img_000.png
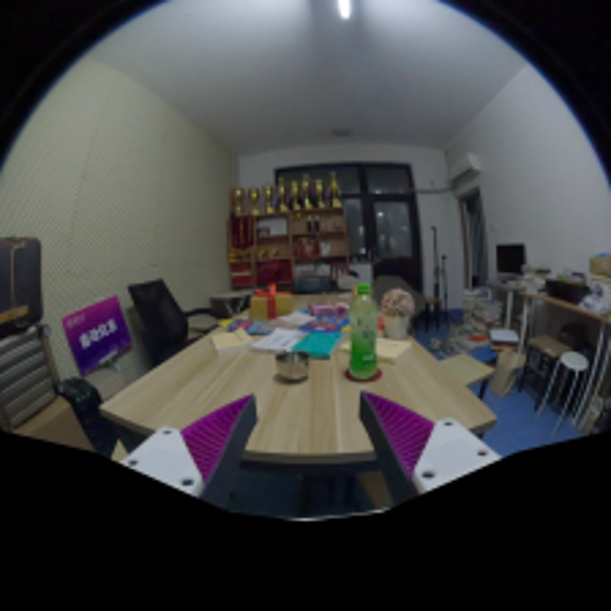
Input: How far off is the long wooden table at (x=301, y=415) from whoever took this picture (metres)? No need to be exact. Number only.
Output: 0.4
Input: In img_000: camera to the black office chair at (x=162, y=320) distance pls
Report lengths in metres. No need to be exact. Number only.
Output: 1.6
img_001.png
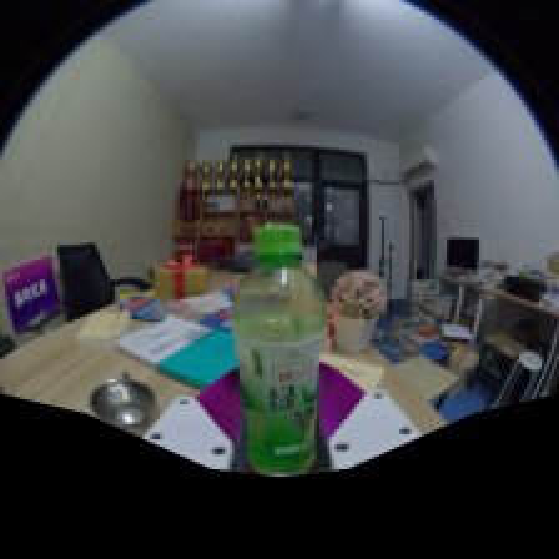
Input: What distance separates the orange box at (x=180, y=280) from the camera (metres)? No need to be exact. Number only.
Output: 0.7
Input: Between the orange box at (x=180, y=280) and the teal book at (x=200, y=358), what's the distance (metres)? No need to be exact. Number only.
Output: 0.5
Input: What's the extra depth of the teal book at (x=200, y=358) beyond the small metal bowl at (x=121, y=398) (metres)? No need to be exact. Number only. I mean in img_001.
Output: 0.2
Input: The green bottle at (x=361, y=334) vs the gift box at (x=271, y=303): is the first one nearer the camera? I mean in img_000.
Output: yes
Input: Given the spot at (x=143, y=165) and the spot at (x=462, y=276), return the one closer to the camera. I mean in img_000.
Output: spot at (x=143, y=165)
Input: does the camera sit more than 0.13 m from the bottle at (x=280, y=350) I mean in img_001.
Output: no
